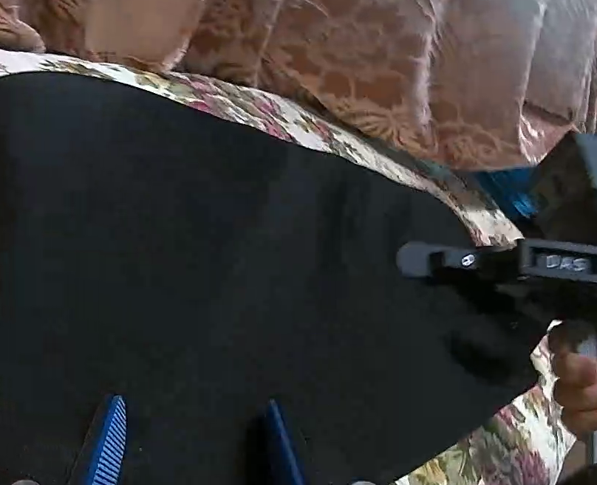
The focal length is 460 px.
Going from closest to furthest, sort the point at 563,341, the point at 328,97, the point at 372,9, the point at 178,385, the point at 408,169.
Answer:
1. the point at 178,385
2. the point at 563,341
3. the point at 372,9
4. the point at 328,97
5. the point at 408,169

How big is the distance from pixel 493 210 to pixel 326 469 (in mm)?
847

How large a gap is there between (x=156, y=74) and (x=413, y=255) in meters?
0.353

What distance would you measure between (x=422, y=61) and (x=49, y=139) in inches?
21.29

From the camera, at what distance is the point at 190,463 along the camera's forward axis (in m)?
0.127

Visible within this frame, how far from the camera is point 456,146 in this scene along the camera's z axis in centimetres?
70.1

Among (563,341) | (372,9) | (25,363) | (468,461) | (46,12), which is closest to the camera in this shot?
(25,363)

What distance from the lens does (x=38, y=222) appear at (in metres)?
0.145

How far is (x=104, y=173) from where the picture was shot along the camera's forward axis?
17.2 centimetres

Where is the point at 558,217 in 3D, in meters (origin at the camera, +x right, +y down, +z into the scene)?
(0.175, -0.021, 0.268)

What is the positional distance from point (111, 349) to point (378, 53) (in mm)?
556

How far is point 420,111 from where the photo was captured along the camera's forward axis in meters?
0.646

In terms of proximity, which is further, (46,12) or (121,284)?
(46,12)

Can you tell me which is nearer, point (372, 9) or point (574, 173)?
point (574, 173)

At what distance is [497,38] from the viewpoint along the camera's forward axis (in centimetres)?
54.1

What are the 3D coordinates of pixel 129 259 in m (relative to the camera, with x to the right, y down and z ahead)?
(-0.062, 0.006, 0.159)

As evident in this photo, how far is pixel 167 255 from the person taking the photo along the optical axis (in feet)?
0.554

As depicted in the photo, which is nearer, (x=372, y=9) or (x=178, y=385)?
(x=178, y=385)

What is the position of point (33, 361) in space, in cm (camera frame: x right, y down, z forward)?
(-8.1, 3.6, 12.0)

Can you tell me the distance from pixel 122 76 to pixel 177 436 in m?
0.384

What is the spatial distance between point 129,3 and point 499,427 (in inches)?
20.47

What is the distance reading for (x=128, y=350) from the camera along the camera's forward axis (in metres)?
0.140

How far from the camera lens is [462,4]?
53.2cm
